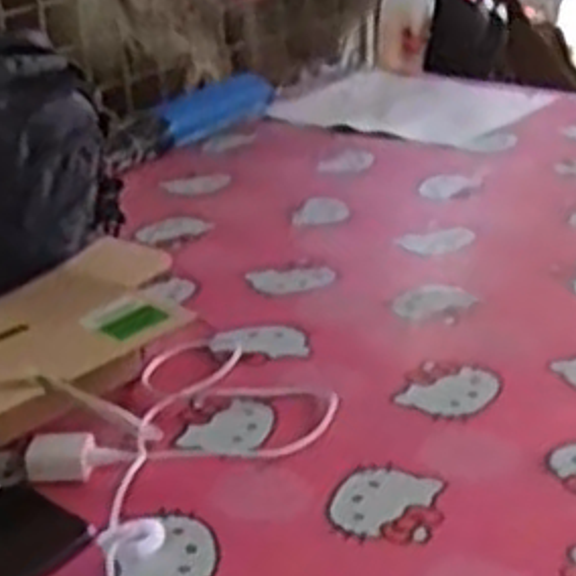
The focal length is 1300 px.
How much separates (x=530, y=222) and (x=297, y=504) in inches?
20.46

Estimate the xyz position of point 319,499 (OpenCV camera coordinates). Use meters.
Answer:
(0.020, 0.136, 0.832)

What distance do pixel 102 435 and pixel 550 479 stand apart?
31.0 centimetres

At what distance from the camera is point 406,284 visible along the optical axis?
114.1cm

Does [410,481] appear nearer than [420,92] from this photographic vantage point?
Yes

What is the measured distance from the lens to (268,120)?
1640 mm

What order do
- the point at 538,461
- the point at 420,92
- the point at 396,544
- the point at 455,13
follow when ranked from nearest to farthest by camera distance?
the point at 396,544 < the point at 538,461 < the point at 420,92 < the point at 455,13

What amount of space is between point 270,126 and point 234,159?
0.132 m

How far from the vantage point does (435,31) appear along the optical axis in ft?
6.424

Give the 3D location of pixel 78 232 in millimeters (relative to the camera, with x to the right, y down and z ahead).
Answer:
(-167, -44, 1040)

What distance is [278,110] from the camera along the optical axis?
5.447ft

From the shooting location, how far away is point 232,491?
0.847 metres

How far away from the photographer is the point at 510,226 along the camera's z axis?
1.258 metres

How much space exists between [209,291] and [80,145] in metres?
0.209

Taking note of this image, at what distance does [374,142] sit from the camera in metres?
1.527

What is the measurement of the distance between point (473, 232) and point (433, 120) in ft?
1.546

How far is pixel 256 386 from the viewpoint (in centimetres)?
98.6

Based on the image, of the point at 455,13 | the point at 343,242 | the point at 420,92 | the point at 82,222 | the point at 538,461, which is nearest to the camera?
the point at 538,461

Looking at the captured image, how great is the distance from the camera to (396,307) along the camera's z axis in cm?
109.5

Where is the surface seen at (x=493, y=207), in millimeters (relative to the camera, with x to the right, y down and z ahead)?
(204, -79, 1304)

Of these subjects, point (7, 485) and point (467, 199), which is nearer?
point (7, 485)

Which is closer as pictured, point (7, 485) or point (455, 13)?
point (7, 485)

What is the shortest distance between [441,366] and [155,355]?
22.1cm
